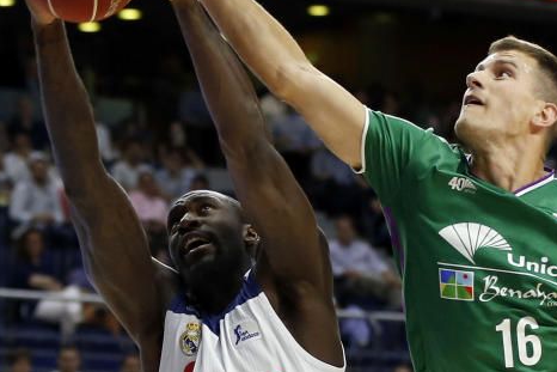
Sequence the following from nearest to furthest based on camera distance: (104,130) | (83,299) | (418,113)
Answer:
(83,299)
(104,130)
(418,113)

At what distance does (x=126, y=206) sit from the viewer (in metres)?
4.86

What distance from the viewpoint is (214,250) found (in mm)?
4852

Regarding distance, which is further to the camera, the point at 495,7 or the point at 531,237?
the point at 495,7

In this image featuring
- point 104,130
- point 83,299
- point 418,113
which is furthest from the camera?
point 418,113

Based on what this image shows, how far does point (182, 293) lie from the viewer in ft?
16.3

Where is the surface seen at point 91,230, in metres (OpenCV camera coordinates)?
(-0.49, 0.12, 4.83)

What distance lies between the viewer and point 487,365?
14.9 ft

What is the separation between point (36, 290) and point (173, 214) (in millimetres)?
9490

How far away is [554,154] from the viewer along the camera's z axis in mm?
21291

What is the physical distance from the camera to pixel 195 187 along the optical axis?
1591 cm

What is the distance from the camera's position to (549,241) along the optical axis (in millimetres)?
4645

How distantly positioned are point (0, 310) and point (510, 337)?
31.4 ft

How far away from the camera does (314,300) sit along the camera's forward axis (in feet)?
15.7

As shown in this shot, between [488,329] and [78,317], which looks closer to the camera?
[488,329]

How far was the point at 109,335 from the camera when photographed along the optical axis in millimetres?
13793

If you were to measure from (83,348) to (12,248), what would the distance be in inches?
56.0

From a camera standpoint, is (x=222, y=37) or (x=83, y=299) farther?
(x=83, y=299)

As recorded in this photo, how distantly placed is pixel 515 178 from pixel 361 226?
12.3m

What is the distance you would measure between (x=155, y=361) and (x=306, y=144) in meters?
13.1

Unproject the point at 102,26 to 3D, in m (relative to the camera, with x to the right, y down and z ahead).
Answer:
(-1.97, -1.78, 20.66)

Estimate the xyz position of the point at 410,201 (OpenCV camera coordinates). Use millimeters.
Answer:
(339, 40, 4707)

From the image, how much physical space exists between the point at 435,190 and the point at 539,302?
391 millimetres
